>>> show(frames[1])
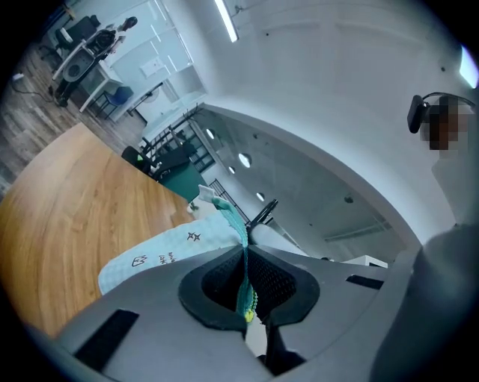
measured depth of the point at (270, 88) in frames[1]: 2.1 meters.
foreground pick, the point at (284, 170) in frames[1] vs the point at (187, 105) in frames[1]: The point at (187, 105) in frames[1].
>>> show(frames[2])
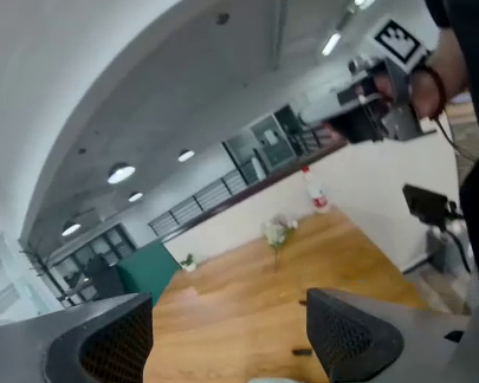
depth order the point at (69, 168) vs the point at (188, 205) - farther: The point at (188, 205).
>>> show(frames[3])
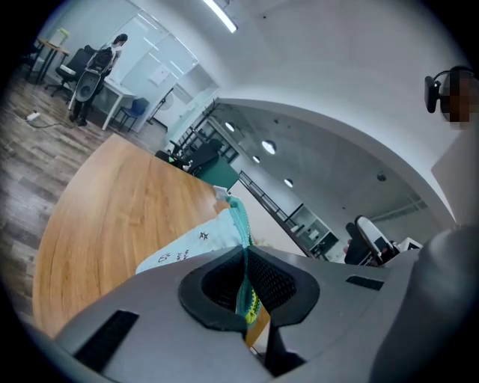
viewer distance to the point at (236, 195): 1.1 meters.
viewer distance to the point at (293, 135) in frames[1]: 1.2 meters.
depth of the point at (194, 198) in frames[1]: 1.0 meters.
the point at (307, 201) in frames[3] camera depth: 5.8 meters.
